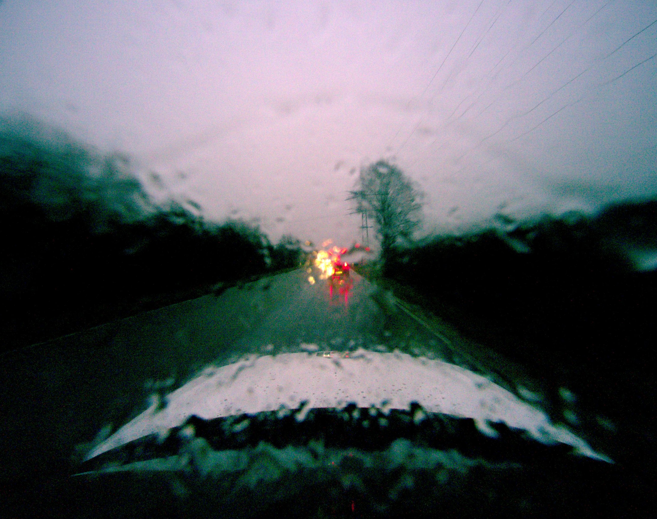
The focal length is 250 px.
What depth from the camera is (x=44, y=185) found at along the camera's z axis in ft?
29.6

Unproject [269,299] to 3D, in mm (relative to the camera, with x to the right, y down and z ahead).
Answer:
(-2405, 1571, 9355)

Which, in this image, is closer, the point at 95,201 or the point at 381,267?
the point at 95,201

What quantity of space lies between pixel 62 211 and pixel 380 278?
52.9 ft

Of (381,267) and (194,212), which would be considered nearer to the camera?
(194,212)

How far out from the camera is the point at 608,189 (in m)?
4.57

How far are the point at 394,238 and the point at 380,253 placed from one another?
7.30ft

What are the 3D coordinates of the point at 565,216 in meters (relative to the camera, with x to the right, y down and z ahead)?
(5.16, -0.90, 5.47)

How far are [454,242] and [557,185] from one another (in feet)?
15.7

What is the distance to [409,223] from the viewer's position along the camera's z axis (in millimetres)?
24178

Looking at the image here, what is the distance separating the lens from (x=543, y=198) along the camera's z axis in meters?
5.87

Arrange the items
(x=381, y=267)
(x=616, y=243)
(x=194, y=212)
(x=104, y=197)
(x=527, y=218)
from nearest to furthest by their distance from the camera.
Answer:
(x=616, y=243) < (x=527, y=218) < (x=104, y=197) < (x=194, y=212) < (x=381, y=267)

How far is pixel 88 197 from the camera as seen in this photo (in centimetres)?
1134

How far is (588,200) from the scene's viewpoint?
5145mm

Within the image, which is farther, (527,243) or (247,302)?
(247,302)

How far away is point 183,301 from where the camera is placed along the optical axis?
919 centimetres

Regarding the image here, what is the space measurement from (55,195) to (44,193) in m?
0.74

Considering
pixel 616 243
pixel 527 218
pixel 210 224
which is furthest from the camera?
pixel 210 224

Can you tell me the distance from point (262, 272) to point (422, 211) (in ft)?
68.3

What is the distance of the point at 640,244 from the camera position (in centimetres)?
450

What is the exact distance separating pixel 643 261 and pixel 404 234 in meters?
23.0

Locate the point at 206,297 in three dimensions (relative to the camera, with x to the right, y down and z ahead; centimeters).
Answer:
(-540, 165, 1053)

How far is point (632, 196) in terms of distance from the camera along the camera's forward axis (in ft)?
15.3
